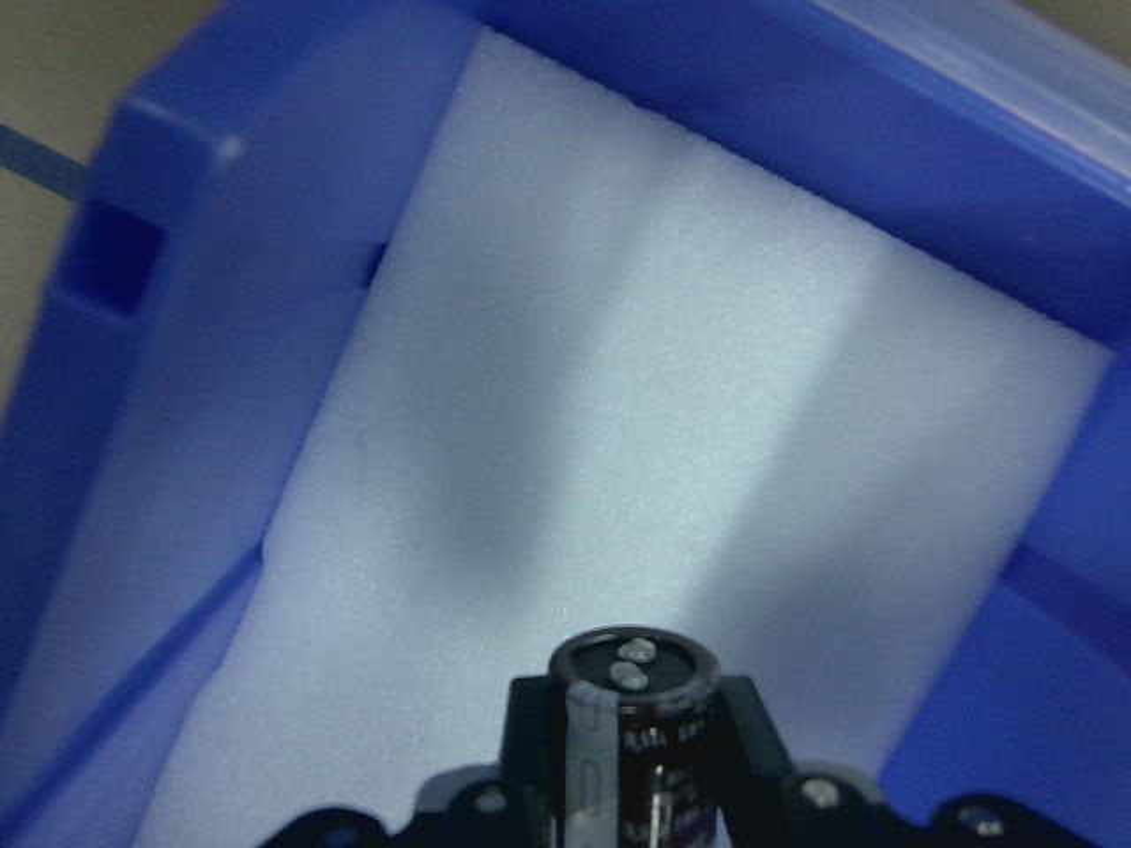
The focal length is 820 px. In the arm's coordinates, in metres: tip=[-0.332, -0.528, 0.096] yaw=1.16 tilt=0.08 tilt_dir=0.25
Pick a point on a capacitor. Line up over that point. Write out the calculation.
Capacitor: at (633, 688)
Spot straight below the gripper: (631, 725)
Error right in the picture: about -0.003 m
Error up in the picture: about 0.020 m
Picture right, in the arm's axes = (cos(yaw), sin(yaw)) = (cos(1.16), sin(1.16)) = (0.399, 0.917)
Picture up, in the arm's axes = (-sin(yaw), cos(yaw)) = (-0.917, 0.399)
Move = error right * picture right + error up * picture up = -0.003 * (0.399, 0.917) + 0.020 * (-0.917, 0.399) = (-0.020, 0.005) m
Target = tip + move = (-0.332, -0.528) + (-0.020, 0.005) = (-0.352, -0.523) m
Length of the move = sqrt((-0.020)^2 + 0.005^2) = 0.021 m
Lined up before the move (within 0.02 m)? 0.021 >= 0.02, so no
